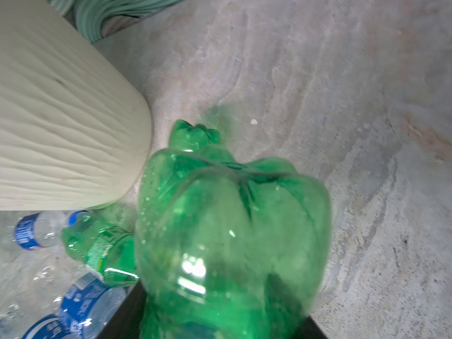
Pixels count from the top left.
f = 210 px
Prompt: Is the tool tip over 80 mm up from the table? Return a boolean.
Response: true

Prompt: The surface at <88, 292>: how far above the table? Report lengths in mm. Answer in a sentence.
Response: It's 56 mm up.

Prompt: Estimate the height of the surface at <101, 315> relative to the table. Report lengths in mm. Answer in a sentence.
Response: Its height is 47 mm.

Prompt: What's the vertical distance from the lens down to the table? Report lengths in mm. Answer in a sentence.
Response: It's 256 mm up.

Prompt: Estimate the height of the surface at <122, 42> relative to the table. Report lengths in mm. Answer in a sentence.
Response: Its height is 0 mm.

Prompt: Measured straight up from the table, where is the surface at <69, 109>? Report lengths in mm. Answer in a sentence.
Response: It's 137 mm up.

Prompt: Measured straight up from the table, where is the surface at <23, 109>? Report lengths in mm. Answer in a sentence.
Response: Its height is 171 mm.

